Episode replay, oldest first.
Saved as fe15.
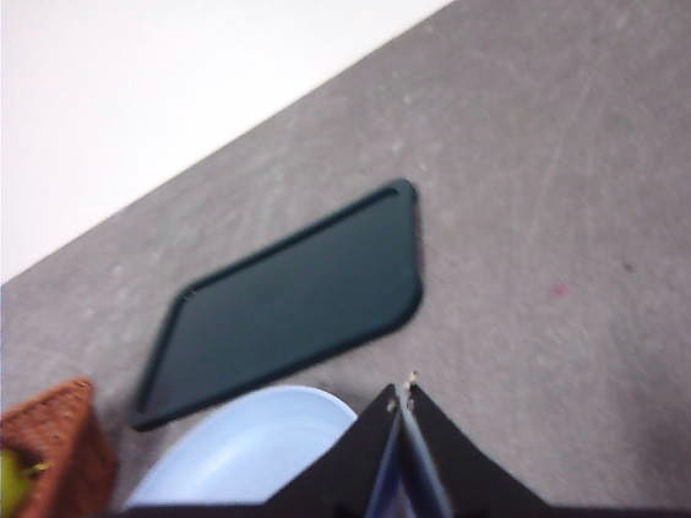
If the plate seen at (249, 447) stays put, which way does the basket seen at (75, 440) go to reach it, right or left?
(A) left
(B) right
(B)
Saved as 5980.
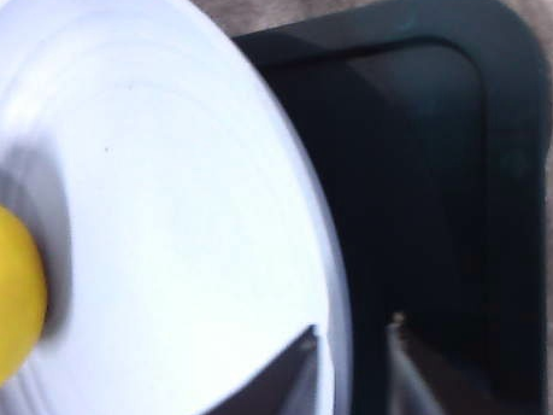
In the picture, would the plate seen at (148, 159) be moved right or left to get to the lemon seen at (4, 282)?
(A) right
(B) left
(B)
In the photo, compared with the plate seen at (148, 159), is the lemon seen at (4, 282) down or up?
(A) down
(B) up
(A)
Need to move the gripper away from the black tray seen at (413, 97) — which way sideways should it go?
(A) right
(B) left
(B)
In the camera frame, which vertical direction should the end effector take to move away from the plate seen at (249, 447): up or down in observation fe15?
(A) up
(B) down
(A)
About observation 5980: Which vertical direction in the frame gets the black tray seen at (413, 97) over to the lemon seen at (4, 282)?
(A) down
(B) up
(A)
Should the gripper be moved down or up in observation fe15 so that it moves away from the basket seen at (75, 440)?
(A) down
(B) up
(B)
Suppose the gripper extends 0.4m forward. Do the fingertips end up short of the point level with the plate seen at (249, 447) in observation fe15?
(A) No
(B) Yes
(A)
